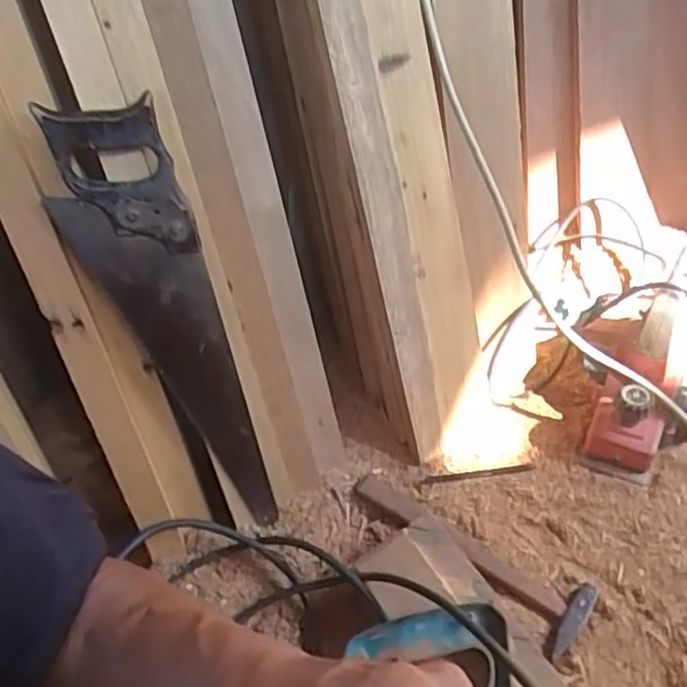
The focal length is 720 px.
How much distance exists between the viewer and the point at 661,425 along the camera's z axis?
842mm

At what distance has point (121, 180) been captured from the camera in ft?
1.982

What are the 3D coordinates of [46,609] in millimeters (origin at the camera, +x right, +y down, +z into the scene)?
(-160, 143, 389)

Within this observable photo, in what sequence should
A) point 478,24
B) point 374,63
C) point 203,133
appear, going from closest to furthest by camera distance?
1. point 203,133
2. point 374,63
3. point 478,24

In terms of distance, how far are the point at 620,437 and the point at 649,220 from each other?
0.388 metres

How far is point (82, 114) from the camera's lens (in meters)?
0.559

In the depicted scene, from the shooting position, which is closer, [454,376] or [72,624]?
[72,624]

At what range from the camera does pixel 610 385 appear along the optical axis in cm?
86.1

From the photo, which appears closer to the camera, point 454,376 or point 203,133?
point 203,133

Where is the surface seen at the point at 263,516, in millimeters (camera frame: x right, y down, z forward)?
(-90, 195, 813)

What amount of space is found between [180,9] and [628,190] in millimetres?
734

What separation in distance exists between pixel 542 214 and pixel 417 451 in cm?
46.1

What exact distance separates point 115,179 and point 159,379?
0.201 m

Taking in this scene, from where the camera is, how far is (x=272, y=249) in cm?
69.3

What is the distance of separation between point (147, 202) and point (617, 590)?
61.0cm

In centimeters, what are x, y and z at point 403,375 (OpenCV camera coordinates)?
(6.7, 3.6, 80.4)

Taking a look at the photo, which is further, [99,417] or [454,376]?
[454,376]

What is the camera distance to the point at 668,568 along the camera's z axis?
76.7 centimetres

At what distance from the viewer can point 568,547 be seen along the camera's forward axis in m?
0.795

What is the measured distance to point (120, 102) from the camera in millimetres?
566

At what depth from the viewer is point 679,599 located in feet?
2.445

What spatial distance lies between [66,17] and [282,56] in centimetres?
30.0

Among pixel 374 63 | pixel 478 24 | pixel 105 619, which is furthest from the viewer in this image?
pixel 478 24
